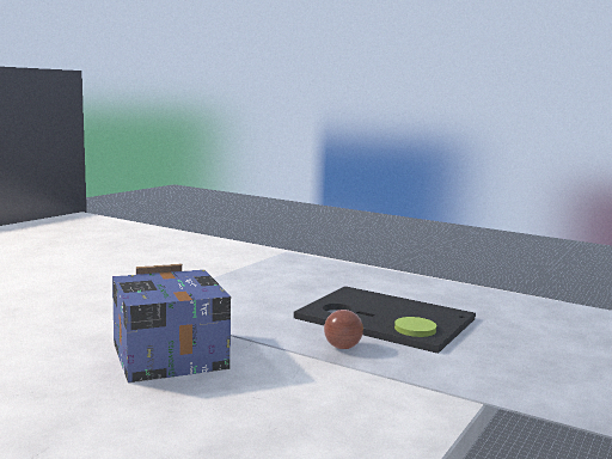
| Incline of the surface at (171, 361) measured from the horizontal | 90° |
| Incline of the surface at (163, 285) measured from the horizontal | 0° |
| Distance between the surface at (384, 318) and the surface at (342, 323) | 4.4 inches |
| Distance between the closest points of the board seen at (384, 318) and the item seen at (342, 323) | 1.1 inches |
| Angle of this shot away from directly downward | 78° |
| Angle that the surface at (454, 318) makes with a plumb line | 89° |
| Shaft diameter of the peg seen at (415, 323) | 1.9 inches |
